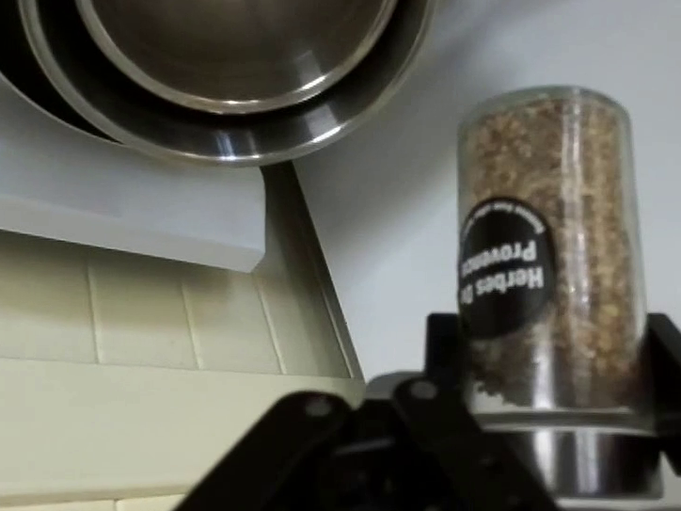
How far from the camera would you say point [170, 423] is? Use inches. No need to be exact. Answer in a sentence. The estimated depth of point [170, 423] from the camera is 22 inches.
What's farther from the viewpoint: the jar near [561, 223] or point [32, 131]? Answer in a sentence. Comparing the jar near [561, 223] with point [32, 131], the object at greater depth is point [32, 131].
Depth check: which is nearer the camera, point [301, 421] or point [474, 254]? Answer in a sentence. Looking at point [301, 421] and point [474, 254], what sits nearer the lens is point [301, 421].
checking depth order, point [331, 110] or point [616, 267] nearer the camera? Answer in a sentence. Of point [331, 110] and point [616, 267], the one in front from the camera's view is point [616, 267].
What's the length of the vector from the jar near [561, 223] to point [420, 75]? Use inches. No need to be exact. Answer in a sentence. The segment joining the jar near [561, 223] and point [420, 75] has a length of 20 inches.
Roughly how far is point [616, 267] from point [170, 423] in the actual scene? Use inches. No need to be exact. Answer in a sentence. The direct distance between point [616, 267] and point [170, 423] works out to 18 inches.
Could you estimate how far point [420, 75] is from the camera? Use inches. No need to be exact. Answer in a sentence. The camera sees point [420, 75] at a depth of 25 inches.
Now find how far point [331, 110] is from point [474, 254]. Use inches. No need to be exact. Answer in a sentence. The distance of point [474, 254] from point [331, 110] is about 13 inches.
